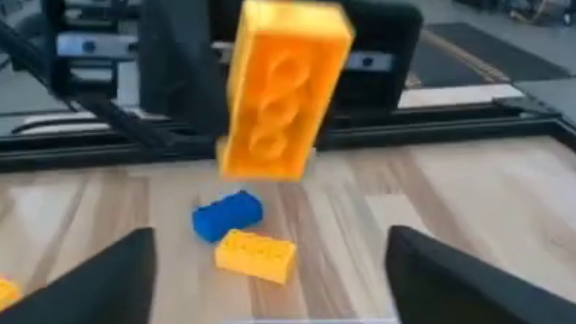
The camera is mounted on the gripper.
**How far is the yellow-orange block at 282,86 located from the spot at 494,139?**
21.8in

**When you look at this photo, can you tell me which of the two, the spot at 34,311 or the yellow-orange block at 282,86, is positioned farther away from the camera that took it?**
the yellow-orange block at 282,86

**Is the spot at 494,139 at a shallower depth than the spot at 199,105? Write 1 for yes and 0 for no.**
0

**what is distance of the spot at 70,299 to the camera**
2.6in

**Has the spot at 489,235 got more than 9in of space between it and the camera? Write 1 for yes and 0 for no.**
1

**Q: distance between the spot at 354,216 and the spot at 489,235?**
4.8in

